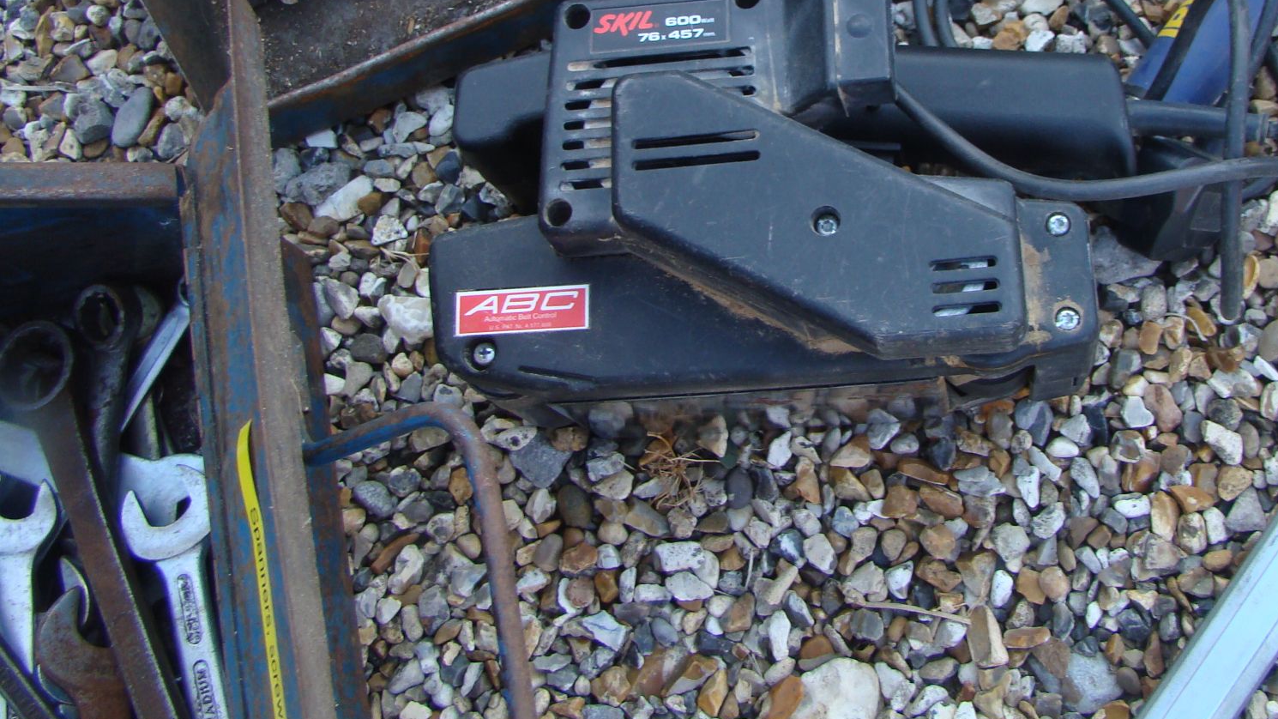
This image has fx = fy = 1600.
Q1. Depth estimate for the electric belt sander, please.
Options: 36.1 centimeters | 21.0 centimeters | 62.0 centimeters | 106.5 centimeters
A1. 62.0 centimeters

